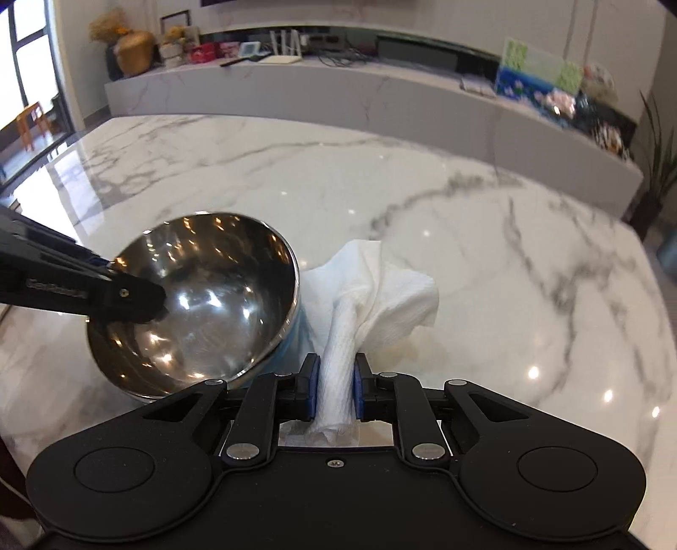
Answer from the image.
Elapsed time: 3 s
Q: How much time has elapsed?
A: 3 s
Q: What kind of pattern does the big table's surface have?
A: White marble with grey veins
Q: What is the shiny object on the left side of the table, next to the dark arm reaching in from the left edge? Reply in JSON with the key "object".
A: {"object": "metal bowl"}
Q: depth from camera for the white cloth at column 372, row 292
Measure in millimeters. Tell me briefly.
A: Around 150 millimetres.
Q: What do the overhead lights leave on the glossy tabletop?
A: Small bright reflections
